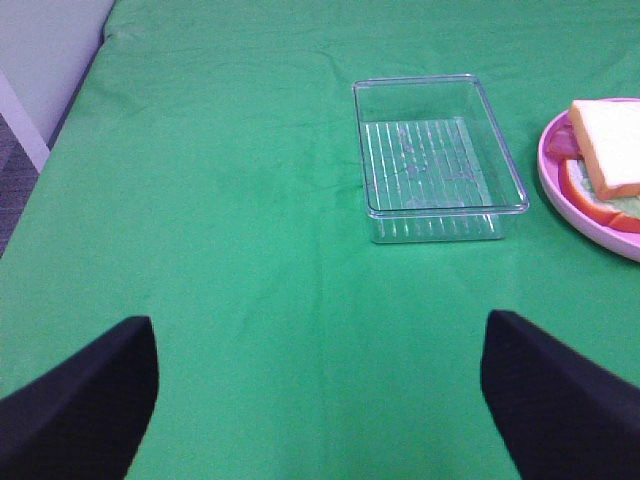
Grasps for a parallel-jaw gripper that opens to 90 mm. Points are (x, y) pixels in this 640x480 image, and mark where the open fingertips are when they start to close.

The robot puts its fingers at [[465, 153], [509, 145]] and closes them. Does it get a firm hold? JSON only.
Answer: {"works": true}

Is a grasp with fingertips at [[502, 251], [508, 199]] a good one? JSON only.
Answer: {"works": false, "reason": "finger_hits_object"}

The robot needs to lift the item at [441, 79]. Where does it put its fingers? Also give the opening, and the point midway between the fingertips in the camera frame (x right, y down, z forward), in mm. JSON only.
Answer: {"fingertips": [[462, 150], [512, 148]], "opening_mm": 49, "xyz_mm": [169, -68, 493]}

